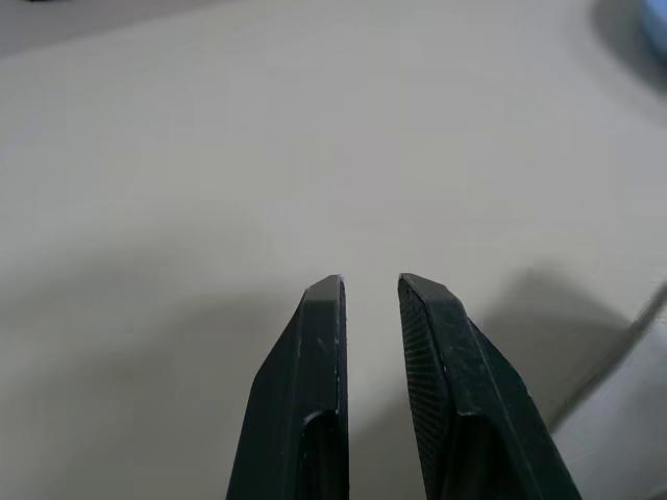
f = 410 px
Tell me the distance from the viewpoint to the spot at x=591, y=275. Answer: 0.170 m
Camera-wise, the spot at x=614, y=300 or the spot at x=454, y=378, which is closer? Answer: the spot at x=454, y=378
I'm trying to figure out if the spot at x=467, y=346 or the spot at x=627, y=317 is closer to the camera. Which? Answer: the spot at x=467, y=346
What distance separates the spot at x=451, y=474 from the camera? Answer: 0.063 m
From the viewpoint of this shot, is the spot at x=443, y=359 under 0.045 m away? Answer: no
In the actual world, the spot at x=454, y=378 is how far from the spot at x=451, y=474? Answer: 0.016 m
